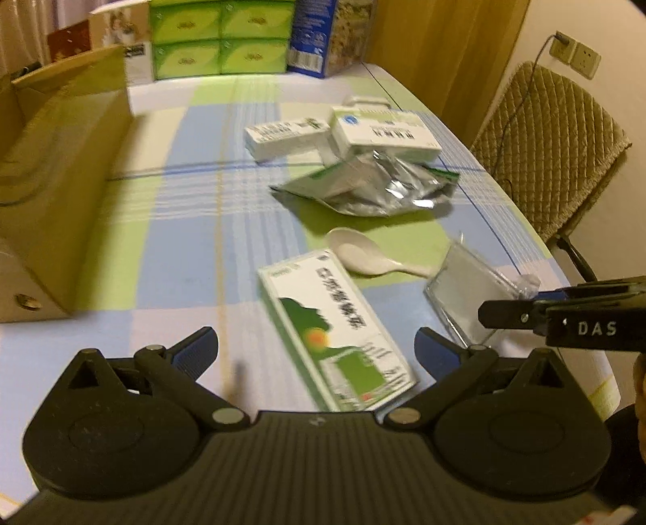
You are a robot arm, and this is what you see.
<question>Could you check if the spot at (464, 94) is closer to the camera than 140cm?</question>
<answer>Yes</answer>
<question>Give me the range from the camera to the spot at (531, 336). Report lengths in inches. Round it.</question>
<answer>9</answer>
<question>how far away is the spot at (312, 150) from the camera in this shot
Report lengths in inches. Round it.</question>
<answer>14</answer>
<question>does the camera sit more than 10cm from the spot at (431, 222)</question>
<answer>Yes</answer>
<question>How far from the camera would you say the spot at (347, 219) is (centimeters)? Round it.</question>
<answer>28</answer>
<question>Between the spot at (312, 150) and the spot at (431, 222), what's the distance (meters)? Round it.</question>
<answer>0.16</answer>
